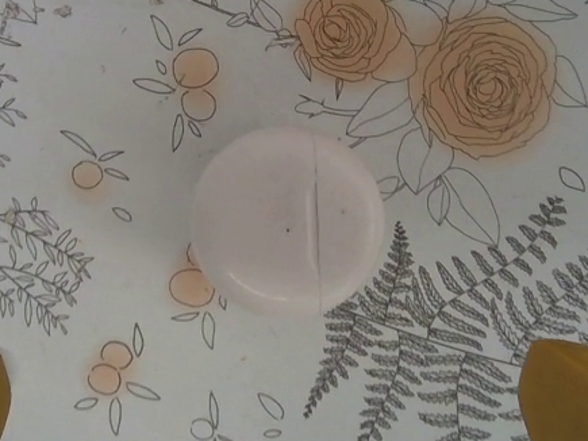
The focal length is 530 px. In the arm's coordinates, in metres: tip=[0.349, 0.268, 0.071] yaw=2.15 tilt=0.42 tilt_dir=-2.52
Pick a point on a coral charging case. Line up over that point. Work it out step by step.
Coral charging case: at (276, 260)
Going straight down, the gripper lands at: (267, 304)
Error right in the image ≈ 0.002 m
Error up in the image ≈ 0.012 m
Image right, in the arm's axes = (cos(yaw), sin(yaw)) = (cos(2.15), sin(2.15)) = (-0.547, 0.837)
Image up, in the arm's axes = (-sin(yaw), cos(yaw)) = (-0.837, -0.547)
Move = error right × image right + error up × image up = 0.002 × (-0.547, 0.837) + 0.012 × (-0.837, -0.547) = (-0.011, -0.005) m
New position = tip + move = (0.349, 0.268) + (-0.011, -0.005) = (0.338, 0.263) m
Distance to move = √((-0.011)² + (-0.005)²) = 0.012 m
Lined up to begin with (within 0.02 m)? 0.012 < 0.02, so yes
